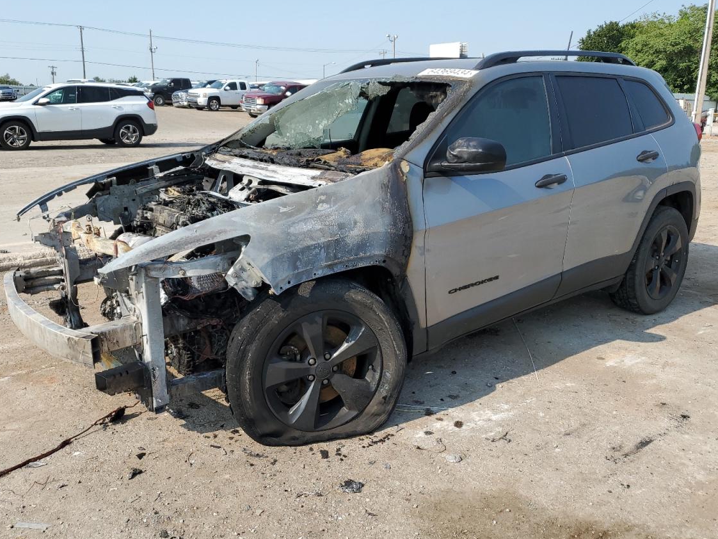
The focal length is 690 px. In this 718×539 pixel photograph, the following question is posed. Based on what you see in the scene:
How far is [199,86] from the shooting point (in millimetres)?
40711

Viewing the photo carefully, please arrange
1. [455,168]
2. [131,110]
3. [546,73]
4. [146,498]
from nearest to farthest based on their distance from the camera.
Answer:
[146,498], [455,168], [546,73], [131,110]

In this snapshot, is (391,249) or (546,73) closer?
(391,249)

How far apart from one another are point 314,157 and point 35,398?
2.14 m

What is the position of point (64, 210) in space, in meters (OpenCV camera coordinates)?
(-1.95, -0.39, 4.56)

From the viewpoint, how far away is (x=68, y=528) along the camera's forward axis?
2890 millimetres

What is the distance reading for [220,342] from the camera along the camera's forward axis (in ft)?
11.6

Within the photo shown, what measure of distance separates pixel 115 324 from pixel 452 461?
69.1 inches

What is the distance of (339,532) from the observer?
2898 millimetres

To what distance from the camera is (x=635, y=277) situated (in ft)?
17.1

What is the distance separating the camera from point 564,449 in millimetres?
3561

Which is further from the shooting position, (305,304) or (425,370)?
(425,370)

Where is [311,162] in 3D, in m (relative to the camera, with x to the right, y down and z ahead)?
(-0.27, -0.62, 4.01)

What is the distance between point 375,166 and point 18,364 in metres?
2.64

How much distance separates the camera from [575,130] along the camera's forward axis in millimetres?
4464

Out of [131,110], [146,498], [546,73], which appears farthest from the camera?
[131,110]

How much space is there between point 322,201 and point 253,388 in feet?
3.13

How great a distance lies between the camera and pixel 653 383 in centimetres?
434

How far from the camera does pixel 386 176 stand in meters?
3.57

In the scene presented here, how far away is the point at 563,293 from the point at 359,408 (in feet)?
5.86

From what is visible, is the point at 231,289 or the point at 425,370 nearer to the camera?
the point at 231,289

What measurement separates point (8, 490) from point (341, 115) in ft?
9.97

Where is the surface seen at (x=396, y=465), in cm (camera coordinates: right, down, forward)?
(18, 95, 339)
